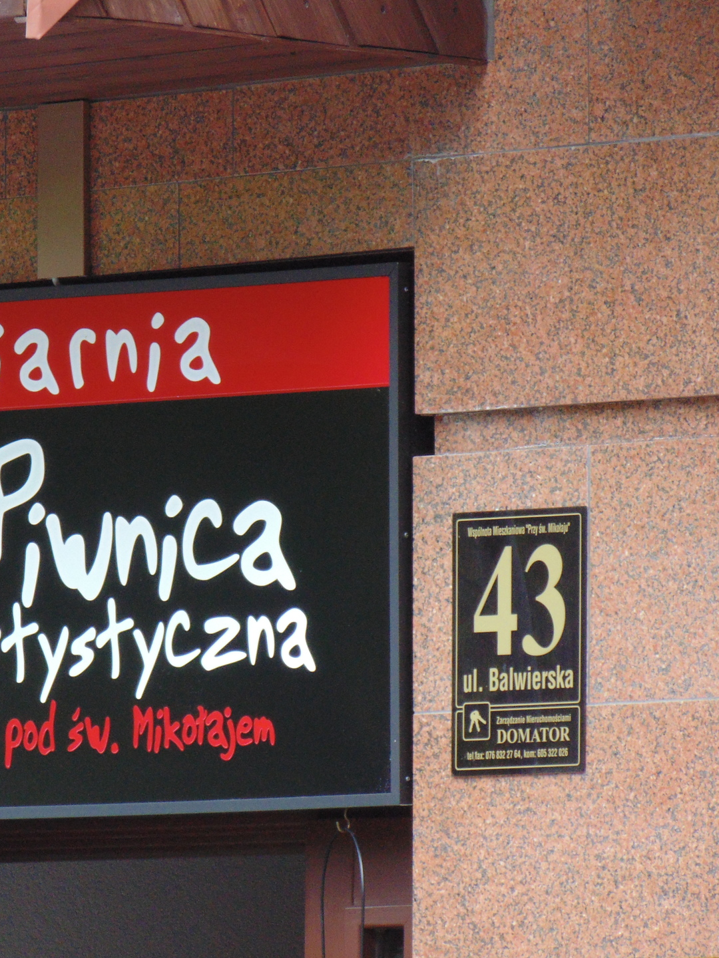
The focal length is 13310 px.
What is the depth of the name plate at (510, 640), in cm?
1560.0
